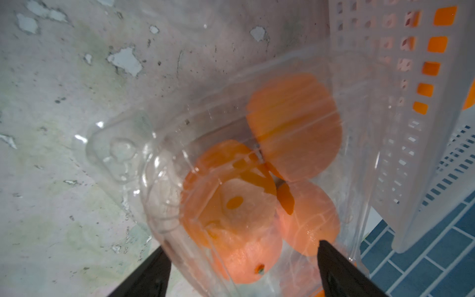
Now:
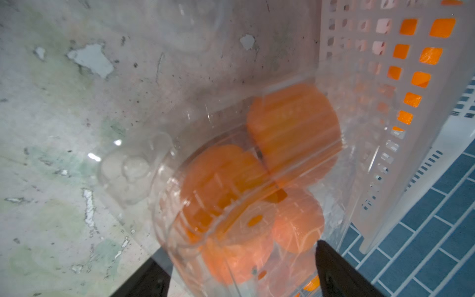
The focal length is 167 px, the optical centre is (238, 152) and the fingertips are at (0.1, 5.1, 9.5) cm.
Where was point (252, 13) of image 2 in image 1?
[261, 6]
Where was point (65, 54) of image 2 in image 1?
[106, 58]
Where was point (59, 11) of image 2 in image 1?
[101, 23]
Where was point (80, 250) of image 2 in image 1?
[118, 231]
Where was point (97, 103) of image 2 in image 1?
[130, 98]
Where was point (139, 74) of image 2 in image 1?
[162, 71]
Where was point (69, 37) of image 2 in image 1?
[108, 44]
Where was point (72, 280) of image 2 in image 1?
[112, 258]
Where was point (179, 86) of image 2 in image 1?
[196, 79]
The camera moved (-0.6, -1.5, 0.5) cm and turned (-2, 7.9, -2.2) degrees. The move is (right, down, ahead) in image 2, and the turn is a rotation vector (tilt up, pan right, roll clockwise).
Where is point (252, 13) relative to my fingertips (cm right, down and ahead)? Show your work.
Same point in image 1: (261, 6)
Lens distortion: small, but non-square pixels can throw off triangulation
Depth ≈ 11.9 cm
Right of the camera ≈ 1.0 cm
Down from the camera ≈ -9.3 cm
Offset = (right, down, depth) - fingertips = (1.0, -9.3, 11.9) - (0.1, 5.1, 9.5) = (0.9, -14.4, 2.4) cm
Is that point where the fingertips would close? no
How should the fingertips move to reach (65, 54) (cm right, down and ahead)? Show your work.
Same point in image 1: (106, 58)
Lens distortion: small
Corrected for the turn = (106, 58) rotated by (2, -7.9, 2.2) degrees = (65, 30)
Shift in y = 30 - 54 = -24 px
Pixels from centre = 30 - 152 = -122 px
Depth = (focal length × move down - pixels from centre × move ahead) / shift = (167 × (-1.5) - (-122) × 0.5) / (-24) = (-250.5 - (-61)) / (-24) = -189.5 / (-24) = 7.9 cm
Right of the camera ≈ -8.2 cm
Down from the camera ≈ -4.3 cm
Offset = (right, down, depth) - fingertips = (-8.2, -4.3, 7.9) - (0.1, 5.1, 9.5) = (-8.3, -9.4, -1.6) cm
Is that point where the fingertips would close? no
